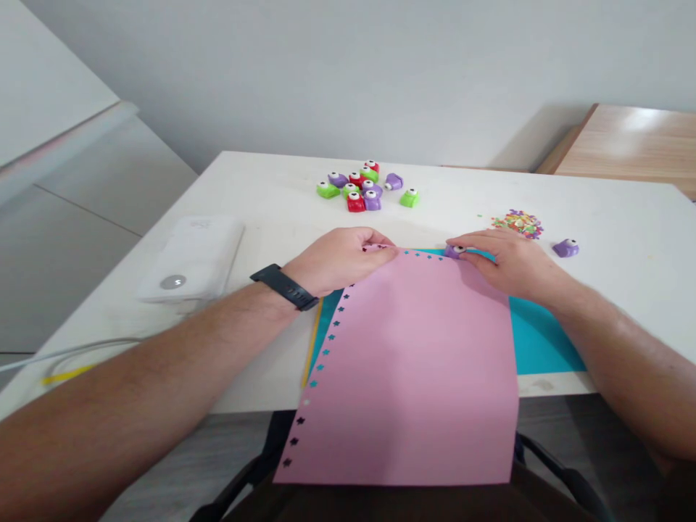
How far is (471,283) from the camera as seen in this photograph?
0.276 meters

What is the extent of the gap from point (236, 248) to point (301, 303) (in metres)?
0.183

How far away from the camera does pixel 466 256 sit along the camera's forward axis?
10.48 inches

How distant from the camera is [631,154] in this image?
535 millimetres

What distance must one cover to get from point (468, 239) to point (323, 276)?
0.173 metres

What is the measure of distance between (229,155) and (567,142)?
96.7 centimetres

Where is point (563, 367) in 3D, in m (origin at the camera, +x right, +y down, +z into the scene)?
(0.237, 0.161, 0.197)

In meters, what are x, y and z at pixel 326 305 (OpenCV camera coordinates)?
(-0.022, 0.069, 0.290)

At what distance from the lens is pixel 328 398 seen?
0.768ft

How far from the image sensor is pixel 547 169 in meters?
0.660

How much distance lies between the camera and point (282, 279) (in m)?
0.209

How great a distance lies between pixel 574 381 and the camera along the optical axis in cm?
18.7

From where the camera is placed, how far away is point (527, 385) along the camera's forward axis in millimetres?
197

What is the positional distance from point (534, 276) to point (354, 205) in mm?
287

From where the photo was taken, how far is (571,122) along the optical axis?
522mm

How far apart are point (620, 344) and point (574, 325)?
0.038m

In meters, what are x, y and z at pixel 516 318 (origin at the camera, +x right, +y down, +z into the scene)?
(0.206, 0.097, 0.236)
